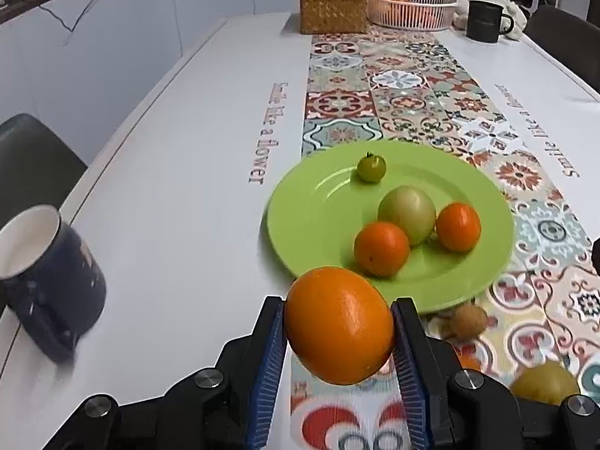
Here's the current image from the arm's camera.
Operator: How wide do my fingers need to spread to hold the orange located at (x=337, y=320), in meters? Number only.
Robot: 0.029
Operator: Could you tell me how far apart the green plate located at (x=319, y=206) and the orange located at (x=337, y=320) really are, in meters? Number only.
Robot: 0.260
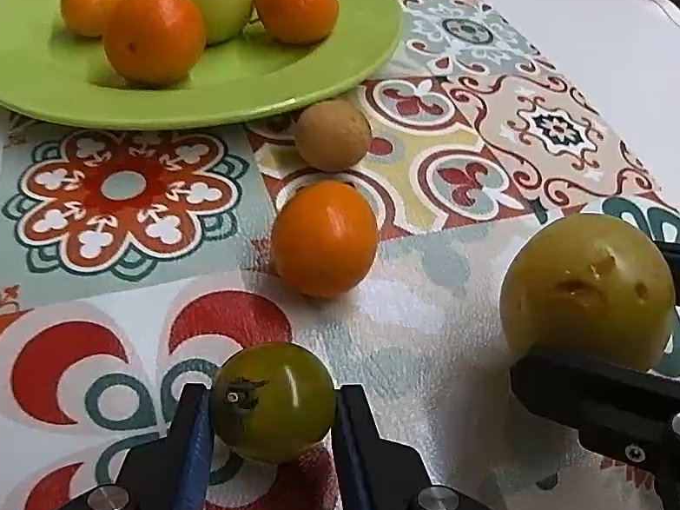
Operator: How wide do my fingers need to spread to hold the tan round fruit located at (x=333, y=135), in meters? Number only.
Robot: 0.027
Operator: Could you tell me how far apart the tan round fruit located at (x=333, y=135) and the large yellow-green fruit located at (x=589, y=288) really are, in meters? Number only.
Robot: 0.101
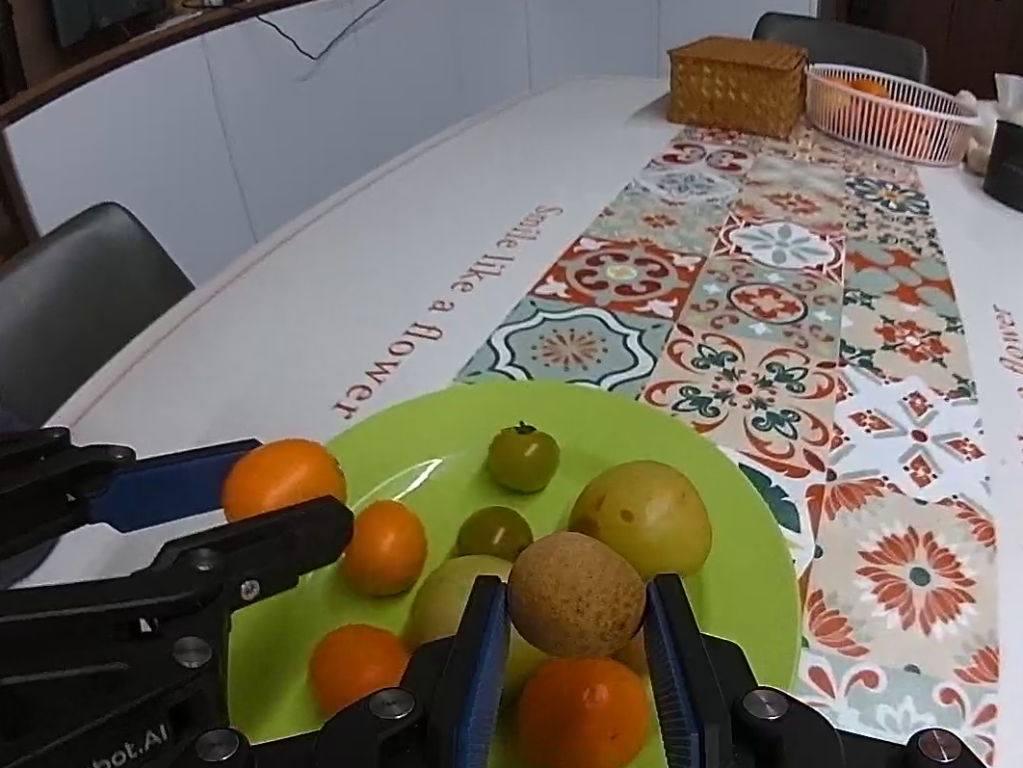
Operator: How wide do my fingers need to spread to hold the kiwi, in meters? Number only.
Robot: 0.027
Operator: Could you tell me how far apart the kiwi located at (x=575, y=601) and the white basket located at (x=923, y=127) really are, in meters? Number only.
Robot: 0.729
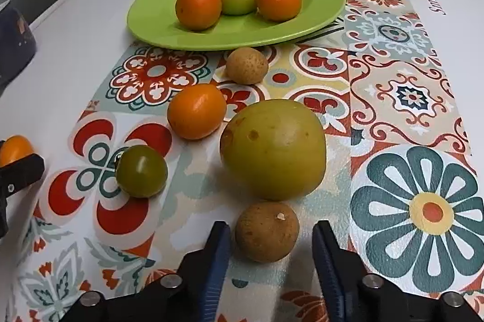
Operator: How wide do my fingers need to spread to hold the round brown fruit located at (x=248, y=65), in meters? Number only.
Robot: 0.028
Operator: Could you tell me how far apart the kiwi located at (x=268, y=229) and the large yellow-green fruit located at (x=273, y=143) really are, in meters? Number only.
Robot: 0.035
